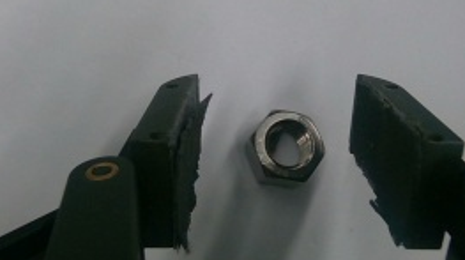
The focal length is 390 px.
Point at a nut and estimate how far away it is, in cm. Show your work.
Position in the image: (289, 122)
Endpoints: (259, 182), (310, 118)
Apparent size = √((310 - 259)² + (182 - 118)²) = 82 px
Actual size ≈ 2.4 cm
Depth = focal length × actual size / apparent size = 390 × 2.4 / 82 = 11.4 cm
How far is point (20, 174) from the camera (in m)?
0.110
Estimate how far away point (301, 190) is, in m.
0.123
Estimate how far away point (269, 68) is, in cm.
13.7
